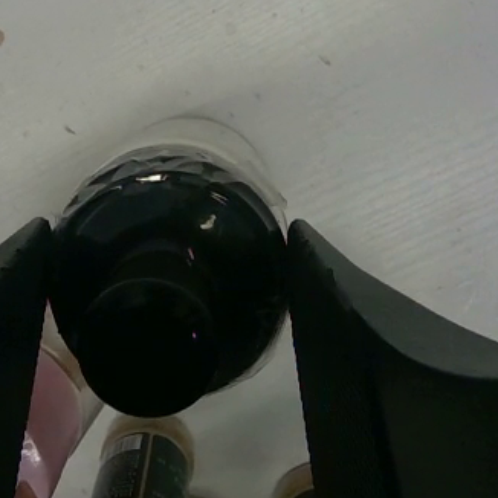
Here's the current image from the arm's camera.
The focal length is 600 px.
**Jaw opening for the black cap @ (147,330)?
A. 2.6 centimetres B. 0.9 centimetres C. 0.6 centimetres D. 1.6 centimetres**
A

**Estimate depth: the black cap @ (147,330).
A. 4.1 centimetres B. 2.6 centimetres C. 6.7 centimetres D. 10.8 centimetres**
D

